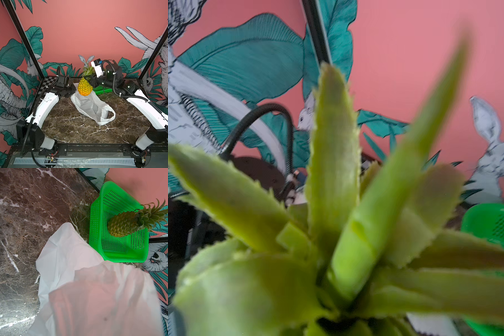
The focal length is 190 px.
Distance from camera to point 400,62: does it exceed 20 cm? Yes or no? yes
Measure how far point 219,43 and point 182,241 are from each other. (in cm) distance from point 219,43 to point 182,241 is roughly 46.8 cm
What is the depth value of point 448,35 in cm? In camera coordinates, point 448,35 has a depth of 40.7 cm.
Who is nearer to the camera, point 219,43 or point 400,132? From the camera's viewpoint, the closer of point 219,43 and point 400,132 is point 219,43.
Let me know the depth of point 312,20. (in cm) The distance between the lens and point 312,20 is 59.5 cm.
